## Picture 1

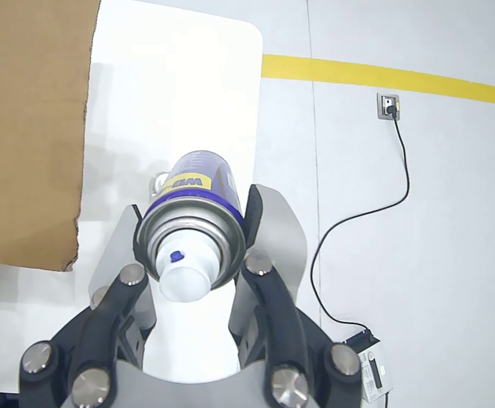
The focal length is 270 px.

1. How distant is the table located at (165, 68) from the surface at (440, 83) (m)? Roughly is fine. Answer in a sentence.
Measured in 3D, the distance from the surface at (440, 83) to the table located at (165, 68) is 1.54 m.
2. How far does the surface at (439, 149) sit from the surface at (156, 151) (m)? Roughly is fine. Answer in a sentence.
The surface at (156, 151) and the surface at (439, 149) are 1.44 m apart.
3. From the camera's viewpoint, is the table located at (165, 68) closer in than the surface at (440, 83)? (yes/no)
yes
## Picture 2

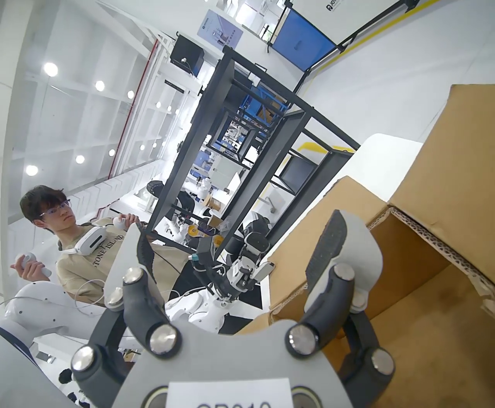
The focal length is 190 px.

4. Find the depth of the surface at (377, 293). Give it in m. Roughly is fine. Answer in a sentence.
The range from the camera to the surface at (377, 293) is 0.27 m.
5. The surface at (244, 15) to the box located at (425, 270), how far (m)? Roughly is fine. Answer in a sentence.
The distance from the surface at (244, 15) to the box located at (425, 270) is 5.69 m.
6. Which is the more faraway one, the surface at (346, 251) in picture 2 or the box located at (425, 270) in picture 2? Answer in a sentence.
Of the surface at (346, 251) in picture 2 and the box located at (425, 270) in picture 2, the one farther from the camera is the box located at (425, 270) in picture 2.
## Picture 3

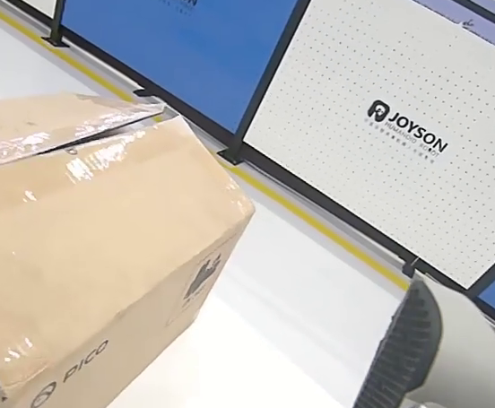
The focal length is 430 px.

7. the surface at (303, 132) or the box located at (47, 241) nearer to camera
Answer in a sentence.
Between the surface at (303, 132) and the box located at (47, 241), the one that comes first in depth is the box located at (47, 241).
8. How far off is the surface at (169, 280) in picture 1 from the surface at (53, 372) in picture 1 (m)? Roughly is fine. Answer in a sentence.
From the surface at (53, 372) in picture 1 to the surface at (169, 280) in picture 1 it is 0.04 m.
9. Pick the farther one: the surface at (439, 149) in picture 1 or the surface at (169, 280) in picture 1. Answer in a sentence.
Measured from the camera, the farther of the surface at (439, 149) in picture 1 and the surface at (169, 280) in picture 1 is the surface at (439, 149) in picture 1.
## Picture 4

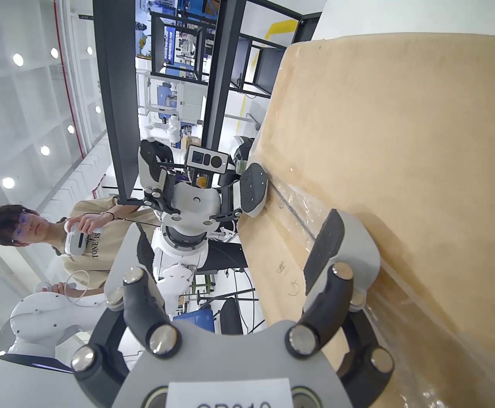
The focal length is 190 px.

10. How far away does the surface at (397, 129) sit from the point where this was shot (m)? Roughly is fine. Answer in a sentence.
From the viewpoint of this photo, the surface at (397, 129) is 0.09 m away.
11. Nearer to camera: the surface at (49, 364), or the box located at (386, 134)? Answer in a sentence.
Looking at the surface at (49, 364) and the box located at (386, 134), the camera sits closer to the box located at (386, 134).
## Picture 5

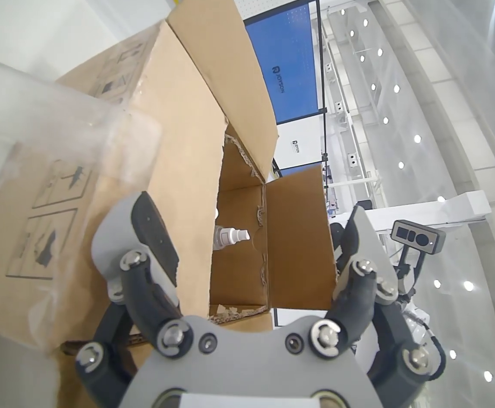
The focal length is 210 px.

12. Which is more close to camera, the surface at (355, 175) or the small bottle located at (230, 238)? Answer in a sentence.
Of the surface at (355, 175) and the small bottle located at (230, 238), the lower depth value goes to the small bottle located at (230, 238).
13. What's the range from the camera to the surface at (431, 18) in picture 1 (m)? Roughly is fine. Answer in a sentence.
The surface at (431, 18) in picture 1 has a depth from the camera of 1.44 m.
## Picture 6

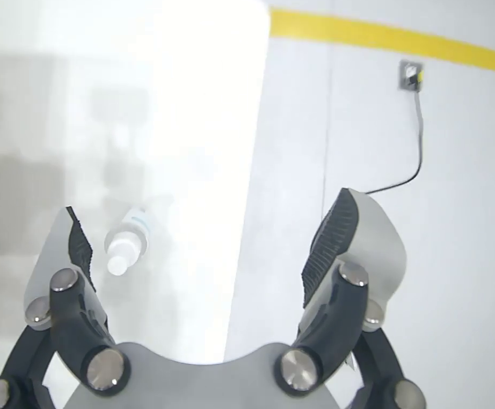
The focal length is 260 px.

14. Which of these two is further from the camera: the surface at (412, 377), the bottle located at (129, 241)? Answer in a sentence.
Depth comparison of the surface at (412, 377) and the bottle located at (129, 241): the farther is the surface at (412, 377).
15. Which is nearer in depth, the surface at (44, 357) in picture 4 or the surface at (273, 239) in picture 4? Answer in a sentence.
Of the surface at (44, 357) in picture 4 and the surface at (273, 239) in picture 4, the one in front from the camera's view is the surface at (273, 239) in picture 4.
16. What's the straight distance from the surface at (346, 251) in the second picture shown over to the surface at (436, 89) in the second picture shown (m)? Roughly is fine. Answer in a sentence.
In the real scene, the surface at (346, 251) in the second picture shown and the surface at (436, 89) in the second picture shown are separated by 1.63 m, point to point.
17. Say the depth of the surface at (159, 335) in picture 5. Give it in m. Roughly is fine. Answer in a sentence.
Along the camera's viewing axis, the surface at (159, 335) in picture 5 is 0.06 m out.
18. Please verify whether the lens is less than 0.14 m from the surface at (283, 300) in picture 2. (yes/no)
no
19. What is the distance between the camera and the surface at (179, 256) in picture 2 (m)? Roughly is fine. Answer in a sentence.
The camera sees the surface at (179, 256) in picture 2 at a depth of 0.98 m.
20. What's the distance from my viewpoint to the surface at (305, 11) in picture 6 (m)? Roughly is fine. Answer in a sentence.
The camera sees the surface at (305, 11) in picture 6 at a depth of 0.90 m.
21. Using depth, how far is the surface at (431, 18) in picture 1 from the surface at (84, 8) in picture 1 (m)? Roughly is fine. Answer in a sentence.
The estimated distance from the surface at (84, 8) in picture 1 to the surface at (431, 18) in picture 1 is 1.85 m.
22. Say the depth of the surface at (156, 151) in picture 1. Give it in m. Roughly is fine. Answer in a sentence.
The surface at (156, 151) in picture 1 sits 0.38 m from the camera.
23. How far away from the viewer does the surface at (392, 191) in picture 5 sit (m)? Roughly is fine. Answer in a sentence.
Along the camera's viewing axis, the surface at (392, 191) in picture 5 is 6.53 m out.
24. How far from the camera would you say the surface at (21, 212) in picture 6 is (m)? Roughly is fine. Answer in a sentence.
The camera is separated from the surface at (21, 212) in picture 6 by 0.27 m.
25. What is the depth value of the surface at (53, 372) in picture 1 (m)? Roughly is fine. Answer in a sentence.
In camera coordinates, the surface at (53, 372) in picture 1 has a depth of 0.06 m.
